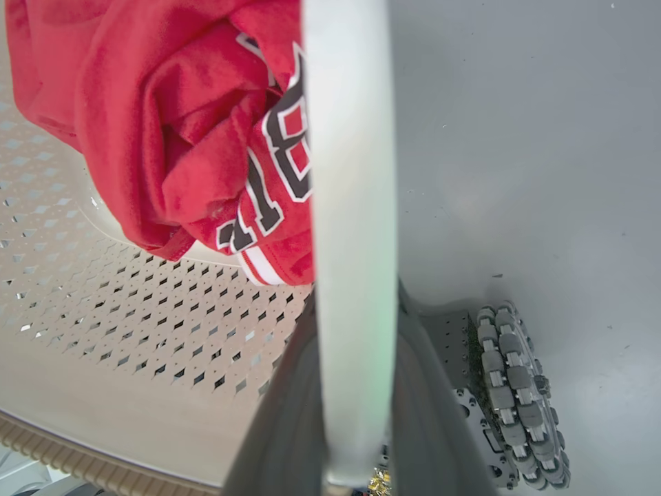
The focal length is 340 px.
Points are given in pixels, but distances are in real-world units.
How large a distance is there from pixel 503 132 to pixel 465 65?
0.284ft

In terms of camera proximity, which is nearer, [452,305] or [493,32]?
[493,32]

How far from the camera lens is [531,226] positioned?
1.344 ft

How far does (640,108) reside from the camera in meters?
0.319

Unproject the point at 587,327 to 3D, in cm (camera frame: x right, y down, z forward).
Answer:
(35.9, 11.1, 44.8)

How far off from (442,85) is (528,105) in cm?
9.7

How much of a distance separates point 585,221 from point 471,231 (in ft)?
0.432

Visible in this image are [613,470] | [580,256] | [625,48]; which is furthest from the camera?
[613,470]

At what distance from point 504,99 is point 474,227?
15.5cm

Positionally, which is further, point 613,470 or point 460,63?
point 613,470

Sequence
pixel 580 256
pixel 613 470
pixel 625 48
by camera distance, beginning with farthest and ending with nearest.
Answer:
pixel 613 470 → pixel 580 256 → pixel 625 48

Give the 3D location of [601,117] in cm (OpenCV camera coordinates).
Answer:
(28.7, -13.9, 33.4)

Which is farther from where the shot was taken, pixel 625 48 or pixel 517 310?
pixel 517 310

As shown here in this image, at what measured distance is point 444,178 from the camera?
417 mm

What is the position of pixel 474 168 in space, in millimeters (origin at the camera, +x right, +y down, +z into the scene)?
(174, -98, 401)

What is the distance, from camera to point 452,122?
15.23 inches

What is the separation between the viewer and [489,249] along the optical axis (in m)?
0.439

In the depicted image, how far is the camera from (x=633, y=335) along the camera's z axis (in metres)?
0.433

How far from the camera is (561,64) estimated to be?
0.328 meters

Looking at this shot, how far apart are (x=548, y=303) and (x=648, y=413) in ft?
0.873

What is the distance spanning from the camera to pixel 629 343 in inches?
17.32

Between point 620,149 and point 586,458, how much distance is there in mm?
535

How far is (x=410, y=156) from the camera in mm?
419
